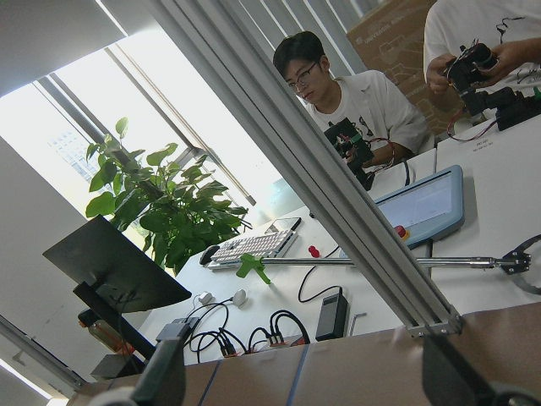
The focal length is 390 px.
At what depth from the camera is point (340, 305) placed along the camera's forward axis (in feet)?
2.608

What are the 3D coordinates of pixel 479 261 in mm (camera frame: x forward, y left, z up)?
(639, -338, -96)

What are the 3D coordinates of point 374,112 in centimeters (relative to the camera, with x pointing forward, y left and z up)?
(146.2, -38.1, 33.8)

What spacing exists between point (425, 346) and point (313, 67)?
55.05 inches

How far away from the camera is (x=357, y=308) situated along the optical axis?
79.2 cm

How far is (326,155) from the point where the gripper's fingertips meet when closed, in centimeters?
28.2

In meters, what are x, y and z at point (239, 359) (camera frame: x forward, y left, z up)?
(0.782, 0.065, -0.310)

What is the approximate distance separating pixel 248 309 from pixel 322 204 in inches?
27.79

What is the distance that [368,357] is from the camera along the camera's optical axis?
0.570 m

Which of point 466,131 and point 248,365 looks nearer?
point 248,365

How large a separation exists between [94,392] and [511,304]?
1.110m

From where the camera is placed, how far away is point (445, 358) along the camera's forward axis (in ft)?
0.413

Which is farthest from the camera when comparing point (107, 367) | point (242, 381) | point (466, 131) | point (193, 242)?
point (193, 242)

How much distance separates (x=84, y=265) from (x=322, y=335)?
0.750 meters

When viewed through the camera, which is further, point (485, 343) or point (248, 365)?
point (248, 365)

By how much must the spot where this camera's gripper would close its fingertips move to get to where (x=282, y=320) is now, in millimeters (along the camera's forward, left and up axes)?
(731, -12, -210)

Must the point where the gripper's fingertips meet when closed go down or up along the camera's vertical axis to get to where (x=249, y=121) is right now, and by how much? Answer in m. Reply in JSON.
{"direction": "up", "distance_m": 0.145}

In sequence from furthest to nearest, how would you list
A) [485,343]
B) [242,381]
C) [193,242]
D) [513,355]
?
1. [193,242]
2. [242,381]
3. [485,343]
4. [513,355]

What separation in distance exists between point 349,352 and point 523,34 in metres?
1.135

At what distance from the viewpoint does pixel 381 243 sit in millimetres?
456

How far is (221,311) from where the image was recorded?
117.8cm

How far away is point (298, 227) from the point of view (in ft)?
4.190

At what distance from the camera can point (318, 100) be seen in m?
1.503

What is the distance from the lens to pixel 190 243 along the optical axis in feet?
9.833

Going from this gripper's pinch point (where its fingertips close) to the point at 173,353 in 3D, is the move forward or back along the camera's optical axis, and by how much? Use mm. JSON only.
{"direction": "back", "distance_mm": 29}

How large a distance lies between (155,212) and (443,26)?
2349 mm

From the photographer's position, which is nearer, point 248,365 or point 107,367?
point 248,365
